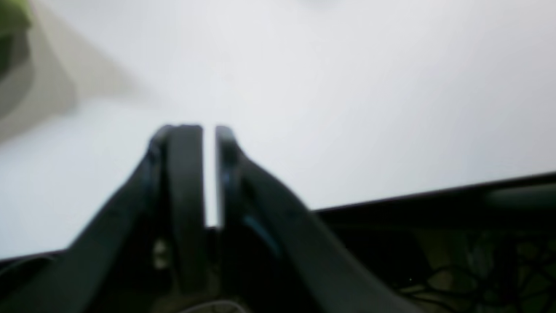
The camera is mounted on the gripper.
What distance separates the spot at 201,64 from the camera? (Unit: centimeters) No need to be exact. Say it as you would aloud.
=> eighteen centimetres
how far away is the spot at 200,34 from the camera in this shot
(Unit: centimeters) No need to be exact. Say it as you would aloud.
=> eighteen centimetres
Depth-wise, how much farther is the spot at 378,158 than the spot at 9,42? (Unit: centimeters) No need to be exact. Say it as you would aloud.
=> four centimetres
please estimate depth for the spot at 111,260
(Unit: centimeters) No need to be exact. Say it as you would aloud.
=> seven centimetres
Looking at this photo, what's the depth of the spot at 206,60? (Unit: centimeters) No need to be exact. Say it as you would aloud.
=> eighteen centimetres
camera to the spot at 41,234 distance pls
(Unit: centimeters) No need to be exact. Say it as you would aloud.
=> fourteen centimetres
